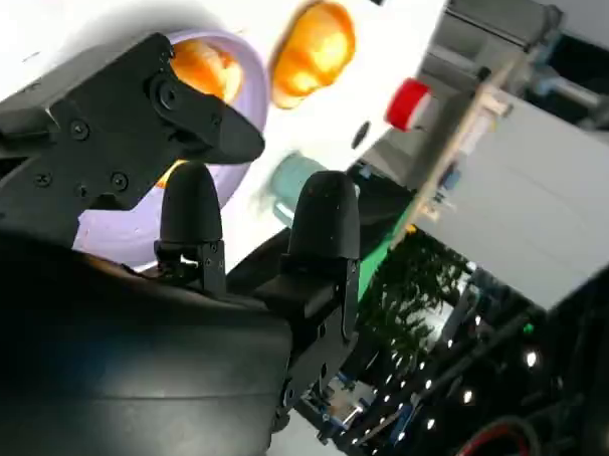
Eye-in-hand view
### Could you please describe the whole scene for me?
A black robotic gripper reaches over a white surface holding a light purple dish, golden-brown bread-like items and a pale teal cup. A red and white object sits near the edge of the surface. The background is a cluttered indoor space with greenery and a row of small bright lights.

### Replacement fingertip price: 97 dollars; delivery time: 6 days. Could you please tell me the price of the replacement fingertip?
97 dollars.

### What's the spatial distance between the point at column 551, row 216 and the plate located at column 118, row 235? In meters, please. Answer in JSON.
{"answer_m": 2.50}

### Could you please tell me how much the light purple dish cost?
Sorry, the photo can't show that.

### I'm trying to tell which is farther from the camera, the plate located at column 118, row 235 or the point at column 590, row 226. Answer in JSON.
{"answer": "point at column 590, row 226"}

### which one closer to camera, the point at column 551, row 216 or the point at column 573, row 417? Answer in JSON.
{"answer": "point at column 551, row 216"}

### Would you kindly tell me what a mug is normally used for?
Drinking hot beverages.

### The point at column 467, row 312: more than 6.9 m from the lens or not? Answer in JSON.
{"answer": false}

